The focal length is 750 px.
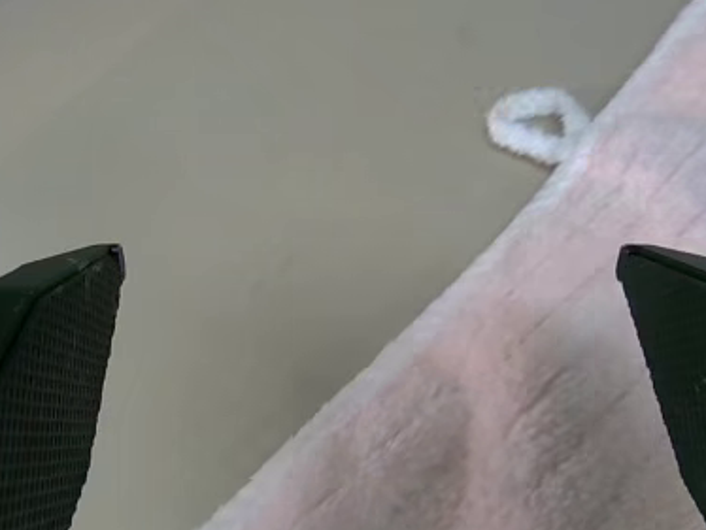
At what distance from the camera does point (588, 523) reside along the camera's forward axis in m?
0.156

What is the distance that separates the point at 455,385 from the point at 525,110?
0.103 meters

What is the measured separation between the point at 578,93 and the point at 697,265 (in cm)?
16.0

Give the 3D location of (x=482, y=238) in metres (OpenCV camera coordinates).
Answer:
(0.037, -0.008, 0.217)

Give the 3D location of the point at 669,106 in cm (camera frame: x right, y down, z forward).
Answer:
(9.3, -4.7, 22.4)

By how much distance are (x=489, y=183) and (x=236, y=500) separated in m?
0.117

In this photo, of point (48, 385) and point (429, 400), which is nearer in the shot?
point (48, 385)

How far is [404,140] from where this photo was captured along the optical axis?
0.253 metres

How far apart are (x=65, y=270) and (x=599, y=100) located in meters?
0.195

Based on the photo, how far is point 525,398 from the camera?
179mm

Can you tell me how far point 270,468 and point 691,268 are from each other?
125 millimetres

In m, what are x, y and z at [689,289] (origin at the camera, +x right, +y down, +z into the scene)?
(0.040, 0.003, 0.091)

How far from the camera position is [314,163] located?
26.0 centimetres

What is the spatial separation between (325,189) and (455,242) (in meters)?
0.053

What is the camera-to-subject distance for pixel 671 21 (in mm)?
249

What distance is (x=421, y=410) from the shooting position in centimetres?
18.5

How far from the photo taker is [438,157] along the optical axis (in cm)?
24.3

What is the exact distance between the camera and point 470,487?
0.169 metres

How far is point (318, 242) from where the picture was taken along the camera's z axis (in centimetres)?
23.5
